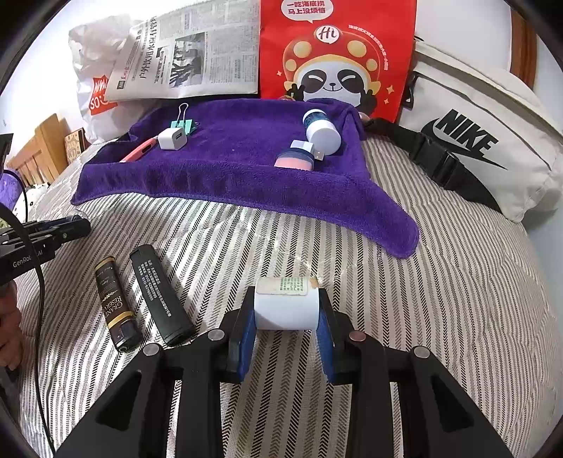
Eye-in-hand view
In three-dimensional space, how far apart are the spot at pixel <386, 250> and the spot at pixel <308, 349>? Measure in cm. Around 9.2 centimetres.
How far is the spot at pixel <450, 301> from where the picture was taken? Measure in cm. Around 12.2 centimetres.
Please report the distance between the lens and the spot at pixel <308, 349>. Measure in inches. Around 4.2 inches.
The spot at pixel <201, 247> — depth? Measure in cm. Around 15.1 centimetres.
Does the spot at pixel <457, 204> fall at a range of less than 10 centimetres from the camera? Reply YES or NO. NO.
